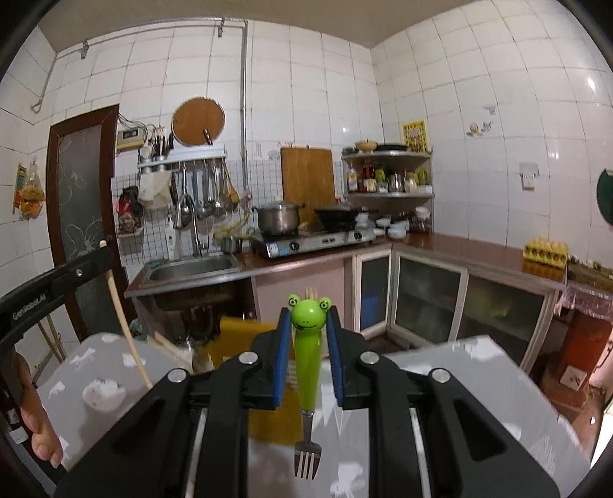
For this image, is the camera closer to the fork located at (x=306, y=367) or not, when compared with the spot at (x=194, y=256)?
Yes.
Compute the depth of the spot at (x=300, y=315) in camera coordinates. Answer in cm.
11.0
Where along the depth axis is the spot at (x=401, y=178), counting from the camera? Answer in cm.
166.9
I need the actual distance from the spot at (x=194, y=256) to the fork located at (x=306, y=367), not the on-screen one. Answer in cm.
146.7
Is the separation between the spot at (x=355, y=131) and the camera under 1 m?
No.
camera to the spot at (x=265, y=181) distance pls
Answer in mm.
1582
